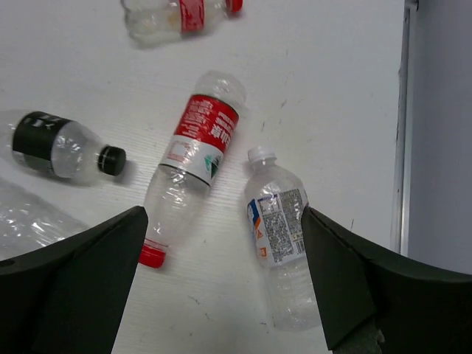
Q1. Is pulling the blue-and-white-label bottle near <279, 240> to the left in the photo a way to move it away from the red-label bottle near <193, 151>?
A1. no

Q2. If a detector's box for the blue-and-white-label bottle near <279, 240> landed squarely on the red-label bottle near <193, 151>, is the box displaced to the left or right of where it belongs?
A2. left

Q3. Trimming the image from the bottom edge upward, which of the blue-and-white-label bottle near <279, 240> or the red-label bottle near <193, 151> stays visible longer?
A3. the red-label bottle

